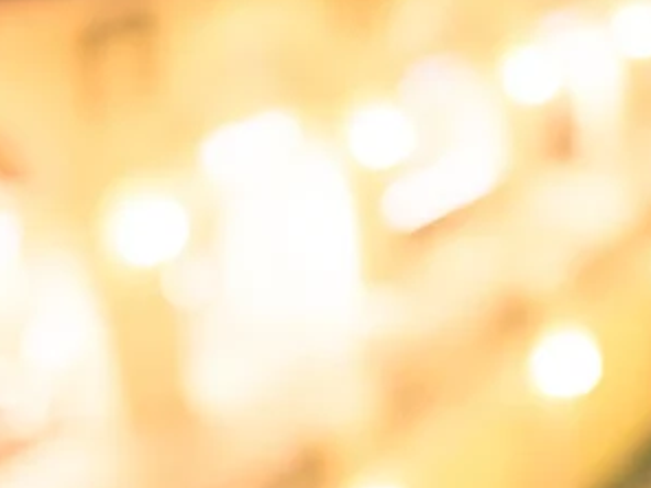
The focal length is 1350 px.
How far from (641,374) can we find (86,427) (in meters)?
5.47

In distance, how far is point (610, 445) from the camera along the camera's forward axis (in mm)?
11485

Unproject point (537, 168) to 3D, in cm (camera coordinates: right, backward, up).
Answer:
(206, -1295, 74)

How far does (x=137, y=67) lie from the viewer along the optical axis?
7977mm

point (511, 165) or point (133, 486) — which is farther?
point (511, 165)

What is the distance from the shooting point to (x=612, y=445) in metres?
11.5

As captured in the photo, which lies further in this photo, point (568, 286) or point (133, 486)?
point (568, 286)

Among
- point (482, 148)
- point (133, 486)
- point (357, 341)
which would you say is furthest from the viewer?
point (482, 148)

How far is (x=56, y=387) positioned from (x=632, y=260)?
4.81 metres

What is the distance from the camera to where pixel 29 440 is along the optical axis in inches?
326

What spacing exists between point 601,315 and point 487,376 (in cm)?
220

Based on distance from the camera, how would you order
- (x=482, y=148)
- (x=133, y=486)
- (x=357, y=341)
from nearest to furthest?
(x=133, y=486) → (x=357, y=341) → (x=482, y=148)

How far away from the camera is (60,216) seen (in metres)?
7.93

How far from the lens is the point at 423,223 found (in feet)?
37.3

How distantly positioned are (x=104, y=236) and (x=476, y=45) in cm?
475

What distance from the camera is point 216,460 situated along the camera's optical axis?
26.0 ft

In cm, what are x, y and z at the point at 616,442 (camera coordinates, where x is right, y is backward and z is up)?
(254, -1161, -174)

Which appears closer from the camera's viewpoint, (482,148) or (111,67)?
(111,67)

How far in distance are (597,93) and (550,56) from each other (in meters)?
1.31

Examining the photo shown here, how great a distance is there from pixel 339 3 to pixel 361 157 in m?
1.18

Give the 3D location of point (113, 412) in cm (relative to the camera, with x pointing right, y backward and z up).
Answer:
(-131, -847, -104)

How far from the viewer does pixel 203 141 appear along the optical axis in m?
8.89

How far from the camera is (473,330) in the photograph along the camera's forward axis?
9371mm
